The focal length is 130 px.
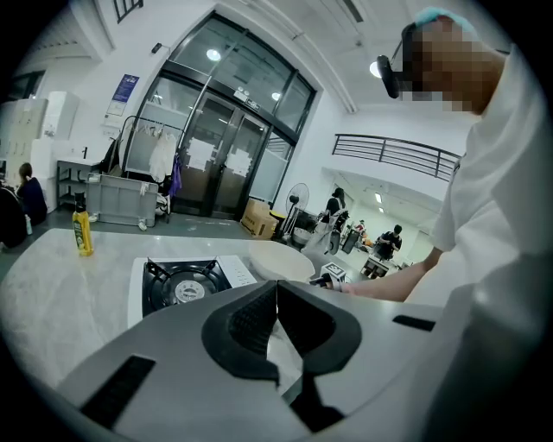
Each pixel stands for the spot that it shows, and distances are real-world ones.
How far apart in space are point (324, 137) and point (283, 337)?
4497mm

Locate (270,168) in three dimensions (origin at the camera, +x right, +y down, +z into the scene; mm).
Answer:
(-132, -1318, 3268)

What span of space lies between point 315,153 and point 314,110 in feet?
4.143

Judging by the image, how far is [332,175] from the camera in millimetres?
4386

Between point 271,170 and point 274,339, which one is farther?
point 271,170

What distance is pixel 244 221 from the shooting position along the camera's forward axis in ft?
9.817

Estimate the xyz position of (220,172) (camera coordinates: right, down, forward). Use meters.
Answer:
(-1.123, -0.976, 2.504)

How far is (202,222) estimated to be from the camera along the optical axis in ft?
7.811

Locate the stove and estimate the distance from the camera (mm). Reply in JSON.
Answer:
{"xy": [187, 284], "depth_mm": 256}

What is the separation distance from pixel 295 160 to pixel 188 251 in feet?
11.159

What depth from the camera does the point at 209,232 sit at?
214.7cm

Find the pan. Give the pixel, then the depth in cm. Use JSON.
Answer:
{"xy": [280, 262], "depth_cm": 64.5}

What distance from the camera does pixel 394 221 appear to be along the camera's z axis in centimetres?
455.7

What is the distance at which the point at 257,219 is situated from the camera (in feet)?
8.729

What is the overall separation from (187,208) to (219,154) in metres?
1.280

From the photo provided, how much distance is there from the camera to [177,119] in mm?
1629

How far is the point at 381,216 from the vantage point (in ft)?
16.349

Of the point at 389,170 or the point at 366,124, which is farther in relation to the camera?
the point at 366,124

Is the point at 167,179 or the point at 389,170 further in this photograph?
the point at 389,170
